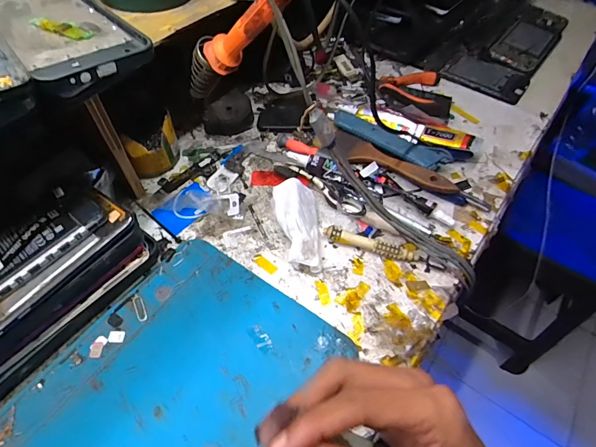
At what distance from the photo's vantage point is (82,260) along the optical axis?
265 millimetres

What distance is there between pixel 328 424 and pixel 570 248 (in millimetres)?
866

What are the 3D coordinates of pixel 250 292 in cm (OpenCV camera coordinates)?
(-4.3, 6.3, 32.9)

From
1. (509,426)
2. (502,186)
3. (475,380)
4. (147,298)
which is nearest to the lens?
(147,298)

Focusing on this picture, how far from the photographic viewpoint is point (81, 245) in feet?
0.881

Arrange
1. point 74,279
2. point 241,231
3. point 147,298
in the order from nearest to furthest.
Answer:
point 74,279
point 147,298
point 241,231

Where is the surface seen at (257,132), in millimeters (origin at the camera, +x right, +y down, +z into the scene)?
(-52, -115, 459)

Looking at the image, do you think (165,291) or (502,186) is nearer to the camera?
(165,291)

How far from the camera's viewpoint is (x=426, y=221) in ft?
1.246

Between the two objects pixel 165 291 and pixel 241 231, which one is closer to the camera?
pixel 165 291

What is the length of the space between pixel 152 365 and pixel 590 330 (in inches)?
53.34

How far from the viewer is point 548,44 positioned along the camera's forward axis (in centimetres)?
61.7

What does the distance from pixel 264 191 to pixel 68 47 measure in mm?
216

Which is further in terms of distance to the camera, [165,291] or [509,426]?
[509,426]

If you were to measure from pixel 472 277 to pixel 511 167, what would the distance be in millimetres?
168

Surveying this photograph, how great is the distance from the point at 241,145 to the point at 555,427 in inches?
48.47

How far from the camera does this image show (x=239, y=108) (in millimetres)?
450

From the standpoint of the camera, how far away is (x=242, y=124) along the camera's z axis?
1.469 feet

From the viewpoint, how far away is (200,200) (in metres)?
0.383

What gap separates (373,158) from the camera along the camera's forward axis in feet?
1.367

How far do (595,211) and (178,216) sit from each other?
992mm

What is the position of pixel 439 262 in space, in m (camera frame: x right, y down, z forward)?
(0.133, 0.037, 0.341)

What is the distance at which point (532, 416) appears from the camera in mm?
1054
